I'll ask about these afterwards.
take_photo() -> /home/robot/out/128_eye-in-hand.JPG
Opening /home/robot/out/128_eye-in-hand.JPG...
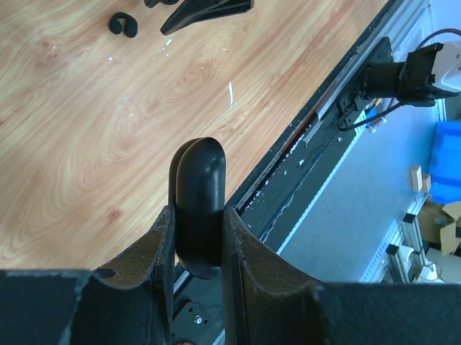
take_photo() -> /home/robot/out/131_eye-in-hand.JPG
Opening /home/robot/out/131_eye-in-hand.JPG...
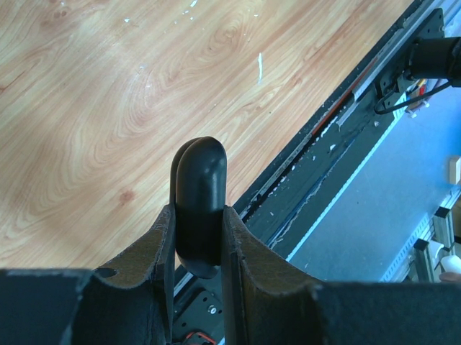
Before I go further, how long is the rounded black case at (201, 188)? It's 6.2cm long.
